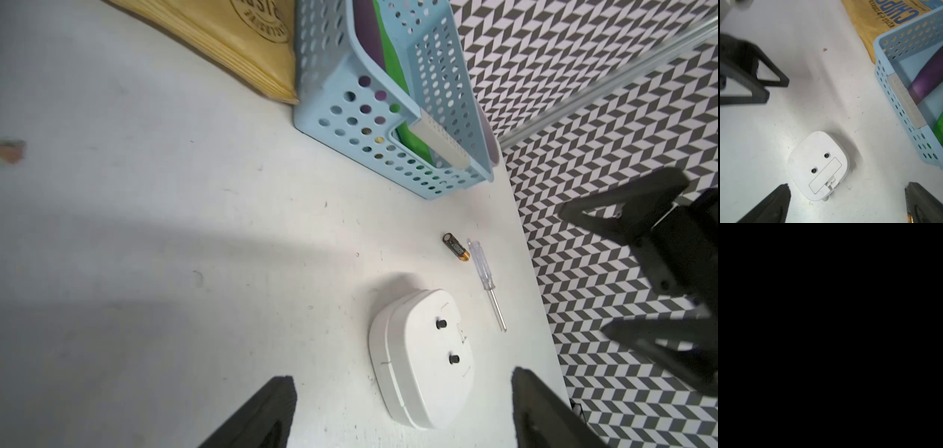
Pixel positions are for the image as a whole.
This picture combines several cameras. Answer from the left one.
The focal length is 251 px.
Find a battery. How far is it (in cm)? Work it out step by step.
Location: (455, 246)
Edges: (443, 234), (468, 261)
Size in pixels = √((468 - 443)² + (261 - 234)²) = 37 px
True size ≈ 5.5 cm
Distance from the camera = focal length · true size / size in pixels = 251 · 5.5 / 37 = 37.3 cm
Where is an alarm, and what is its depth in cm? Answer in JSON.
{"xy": [422, 358], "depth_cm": 18.9}
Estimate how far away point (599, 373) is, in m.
0.57
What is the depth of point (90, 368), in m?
0.10
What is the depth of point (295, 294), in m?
0.17
